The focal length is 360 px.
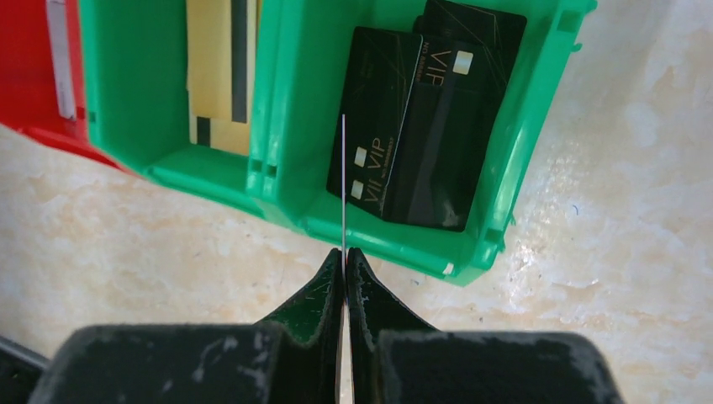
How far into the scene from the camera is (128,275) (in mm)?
367

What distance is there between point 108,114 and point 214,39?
8.2 centimetres

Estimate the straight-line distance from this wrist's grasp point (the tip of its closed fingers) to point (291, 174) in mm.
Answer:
67

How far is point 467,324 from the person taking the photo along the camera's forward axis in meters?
0.268

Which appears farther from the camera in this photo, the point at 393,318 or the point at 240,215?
the point at 240,215

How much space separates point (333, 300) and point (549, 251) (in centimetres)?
19.4

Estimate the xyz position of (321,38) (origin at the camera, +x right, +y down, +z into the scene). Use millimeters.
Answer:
(-17, -82, 180)

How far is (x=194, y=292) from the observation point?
0.344m

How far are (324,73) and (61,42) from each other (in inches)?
9.00

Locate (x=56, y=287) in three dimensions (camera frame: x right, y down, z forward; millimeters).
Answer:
(-343, 95, 410)

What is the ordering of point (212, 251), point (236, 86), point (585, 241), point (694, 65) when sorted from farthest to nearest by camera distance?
1. point (212, 251)
2. point (236, 86)
3. point (585, 241)
4. point (694, 65)

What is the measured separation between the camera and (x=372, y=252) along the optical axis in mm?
223

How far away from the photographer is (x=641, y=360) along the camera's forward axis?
0.238 m

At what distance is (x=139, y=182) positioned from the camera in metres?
0.323

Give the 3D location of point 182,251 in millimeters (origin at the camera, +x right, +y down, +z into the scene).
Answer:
(-161, 43, 333)

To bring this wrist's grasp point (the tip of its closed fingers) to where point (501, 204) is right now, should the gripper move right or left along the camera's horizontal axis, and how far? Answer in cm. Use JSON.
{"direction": "right", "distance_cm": 6.7}

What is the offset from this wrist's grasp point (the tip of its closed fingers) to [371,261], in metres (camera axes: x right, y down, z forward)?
(0.015, 0.023, 0.128)

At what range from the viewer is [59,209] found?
0.368 metres

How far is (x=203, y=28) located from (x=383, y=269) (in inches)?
8.31

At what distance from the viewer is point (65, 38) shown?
0.896 feet

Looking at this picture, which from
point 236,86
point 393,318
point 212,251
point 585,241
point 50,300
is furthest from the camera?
point 50,300

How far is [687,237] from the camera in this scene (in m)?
0.209

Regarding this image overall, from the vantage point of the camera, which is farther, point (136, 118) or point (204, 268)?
point (204, 268)

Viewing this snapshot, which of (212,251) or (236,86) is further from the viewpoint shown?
(212,251)

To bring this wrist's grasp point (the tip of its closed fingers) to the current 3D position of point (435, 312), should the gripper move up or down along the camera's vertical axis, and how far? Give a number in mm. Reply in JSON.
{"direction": "down", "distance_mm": 61}

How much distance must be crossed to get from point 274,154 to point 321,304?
11.2 cm

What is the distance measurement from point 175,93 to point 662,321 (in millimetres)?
356
